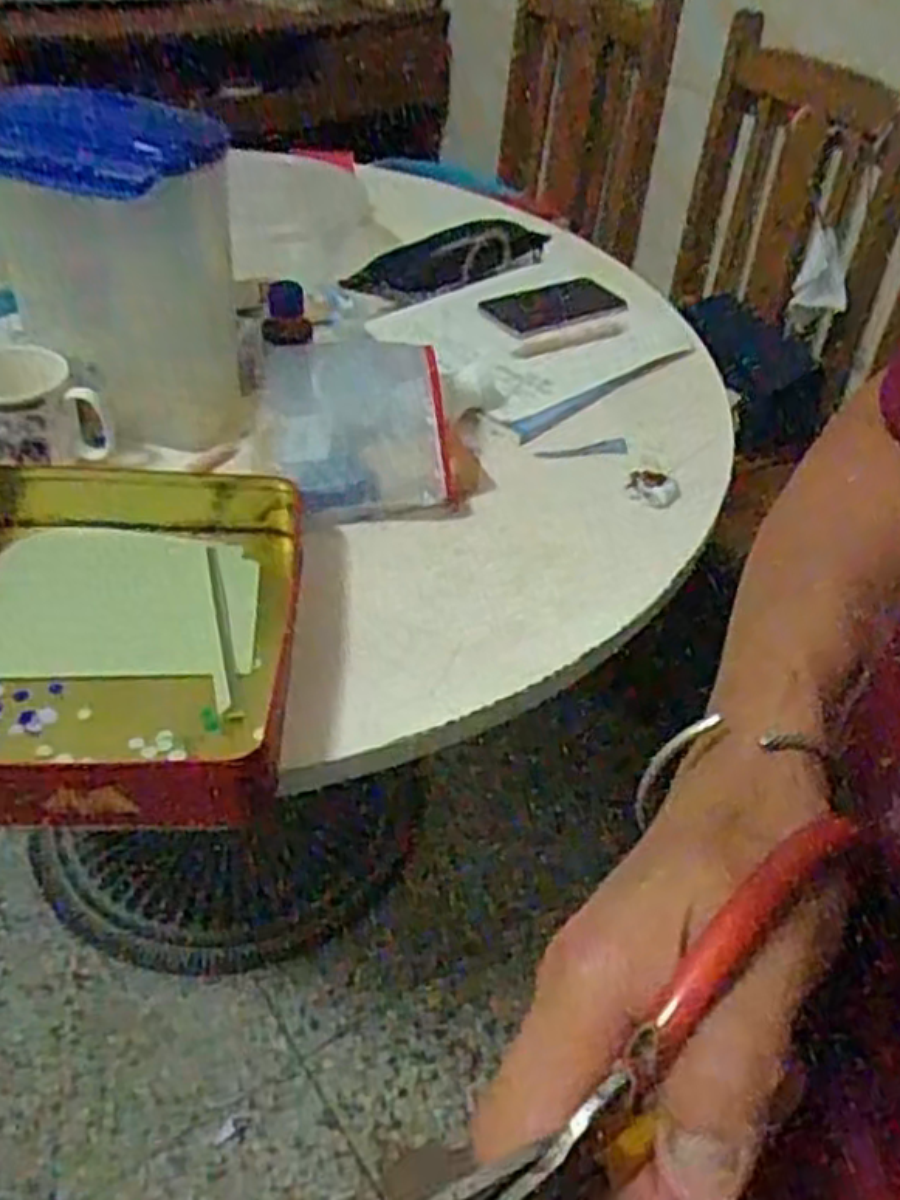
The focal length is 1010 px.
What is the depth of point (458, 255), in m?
1.141
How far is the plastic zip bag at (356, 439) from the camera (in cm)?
84.6
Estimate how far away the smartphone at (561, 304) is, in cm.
111.7
